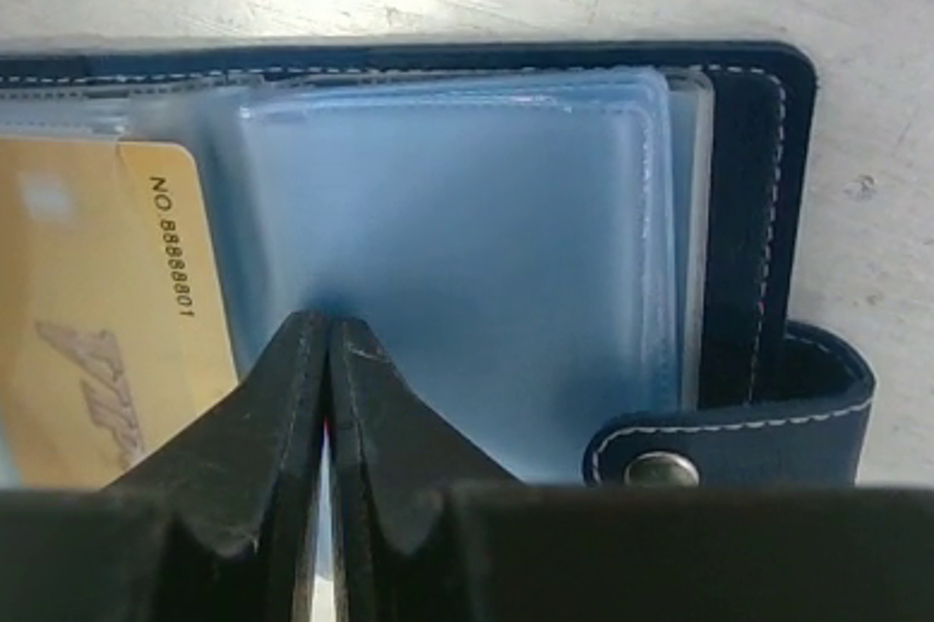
Tell me whether the card holder at (783, 411) sits left of the fingers.
nope
how far left-right is the gold card relative to the hand
(in centimetres) Positive means right.
-4.0
How far away along the pointing direction is the gold card from the gripper fingertips? (in centimetres)
1.1
